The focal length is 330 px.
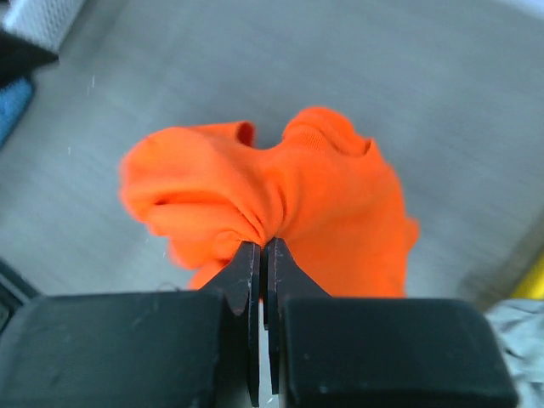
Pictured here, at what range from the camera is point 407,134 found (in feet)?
1.420

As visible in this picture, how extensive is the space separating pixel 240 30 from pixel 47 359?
0.533 meters

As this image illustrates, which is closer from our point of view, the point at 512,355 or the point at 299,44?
the point at 512,355

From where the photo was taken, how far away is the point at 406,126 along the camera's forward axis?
433 millimetres

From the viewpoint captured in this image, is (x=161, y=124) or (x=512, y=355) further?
(x=161, y=124)

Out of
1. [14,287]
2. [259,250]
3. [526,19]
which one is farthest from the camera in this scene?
[14,287]

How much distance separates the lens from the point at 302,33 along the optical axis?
1.539 feet

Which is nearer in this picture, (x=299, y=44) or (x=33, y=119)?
(x=299, y=44)

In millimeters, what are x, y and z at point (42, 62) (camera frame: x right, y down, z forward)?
(-233, -143, 332)

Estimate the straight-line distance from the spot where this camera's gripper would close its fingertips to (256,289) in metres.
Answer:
0.060

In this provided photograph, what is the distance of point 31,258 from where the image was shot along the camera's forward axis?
540 millimetres

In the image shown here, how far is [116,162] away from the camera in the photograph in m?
0.518

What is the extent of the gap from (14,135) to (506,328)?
0.752 m

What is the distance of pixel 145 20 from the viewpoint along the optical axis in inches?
20.59

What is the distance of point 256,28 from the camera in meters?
0.484

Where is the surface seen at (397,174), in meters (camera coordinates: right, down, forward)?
(0.162, -0.038, 0.433)

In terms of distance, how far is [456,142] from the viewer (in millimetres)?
421

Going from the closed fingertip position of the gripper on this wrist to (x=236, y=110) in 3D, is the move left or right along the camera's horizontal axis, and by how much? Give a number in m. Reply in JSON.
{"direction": "left", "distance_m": 0.050}

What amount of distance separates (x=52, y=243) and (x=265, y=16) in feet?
1.595

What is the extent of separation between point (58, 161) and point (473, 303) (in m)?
0.643

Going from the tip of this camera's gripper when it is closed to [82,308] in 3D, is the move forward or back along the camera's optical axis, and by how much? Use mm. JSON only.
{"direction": "back", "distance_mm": 116}

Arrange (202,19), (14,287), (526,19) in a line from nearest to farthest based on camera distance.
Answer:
(526,19) → (202,19) → (14,287)

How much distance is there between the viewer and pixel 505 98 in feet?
1.351

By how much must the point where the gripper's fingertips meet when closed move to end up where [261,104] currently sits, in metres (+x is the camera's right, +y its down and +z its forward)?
(-0.014, -0.160, 0.326)

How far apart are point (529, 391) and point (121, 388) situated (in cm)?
44.4

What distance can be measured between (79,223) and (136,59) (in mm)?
274

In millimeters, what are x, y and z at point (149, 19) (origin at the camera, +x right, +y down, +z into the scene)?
(-197, -292, 522)
